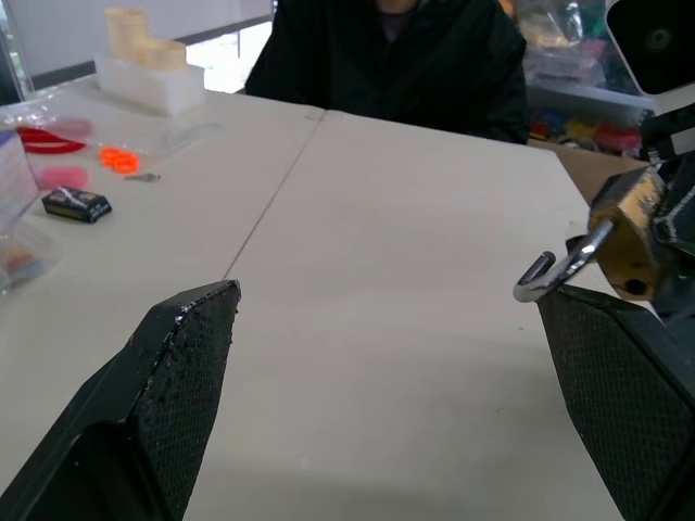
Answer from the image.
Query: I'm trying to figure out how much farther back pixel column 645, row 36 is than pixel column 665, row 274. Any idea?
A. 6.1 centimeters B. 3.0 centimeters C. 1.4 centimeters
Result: A
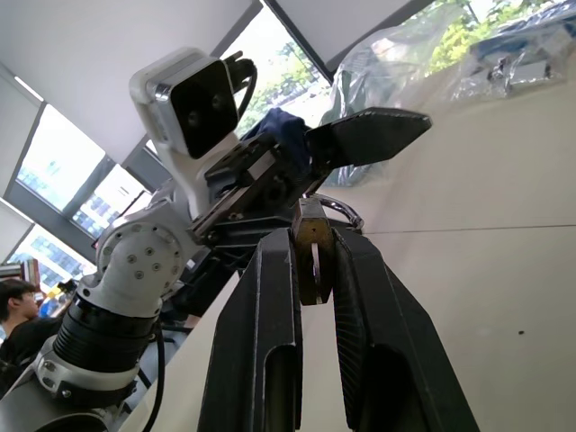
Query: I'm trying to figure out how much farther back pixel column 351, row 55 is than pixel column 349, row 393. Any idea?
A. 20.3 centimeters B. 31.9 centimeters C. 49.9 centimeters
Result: C
